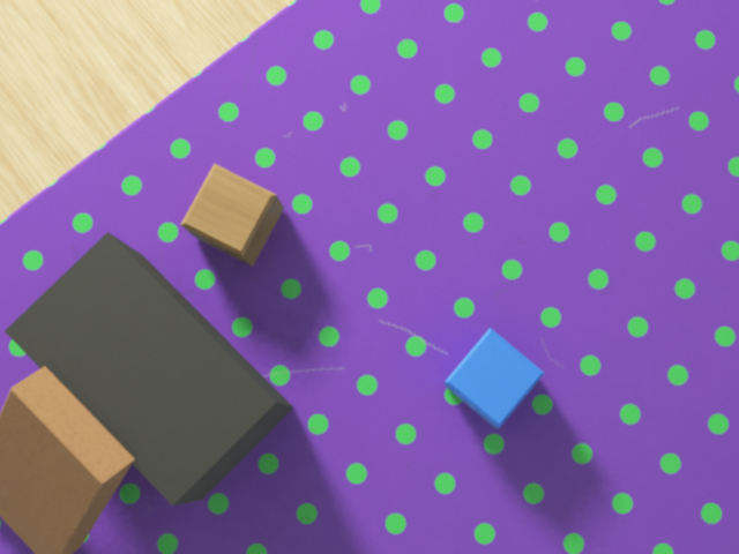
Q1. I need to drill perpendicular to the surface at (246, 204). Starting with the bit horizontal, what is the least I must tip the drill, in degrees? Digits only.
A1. 90

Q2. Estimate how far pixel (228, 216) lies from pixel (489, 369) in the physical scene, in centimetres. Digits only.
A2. 11.6

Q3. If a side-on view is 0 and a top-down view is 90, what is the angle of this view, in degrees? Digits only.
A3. 81

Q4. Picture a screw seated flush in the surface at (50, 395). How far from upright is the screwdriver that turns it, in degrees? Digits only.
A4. 41

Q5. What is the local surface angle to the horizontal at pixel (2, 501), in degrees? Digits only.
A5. 49

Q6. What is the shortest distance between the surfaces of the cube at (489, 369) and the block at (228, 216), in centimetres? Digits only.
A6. 9.1

